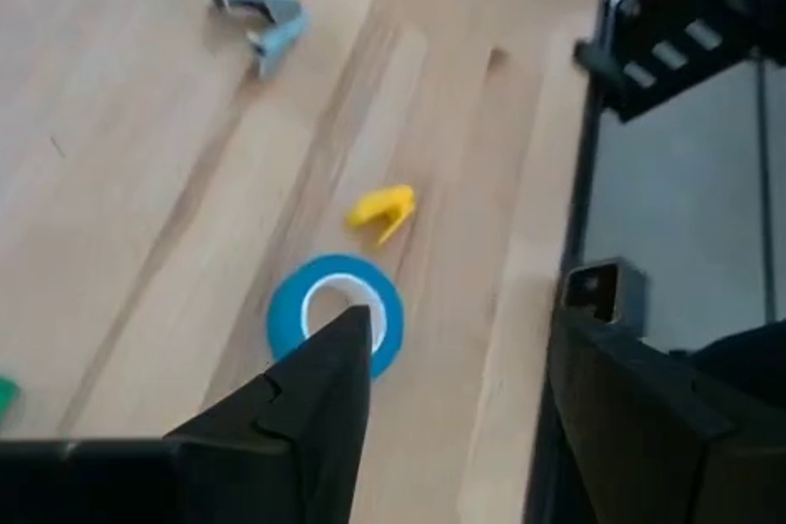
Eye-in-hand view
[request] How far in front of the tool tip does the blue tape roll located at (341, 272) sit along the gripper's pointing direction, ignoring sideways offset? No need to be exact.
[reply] 14 centimeters forward.
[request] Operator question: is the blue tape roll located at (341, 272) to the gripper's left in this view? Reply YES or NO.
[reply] YES
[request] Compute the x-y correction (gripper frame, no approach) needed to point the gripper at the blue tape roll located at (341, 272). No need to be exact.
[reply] 4 centimeters left, 5 centimeters down.
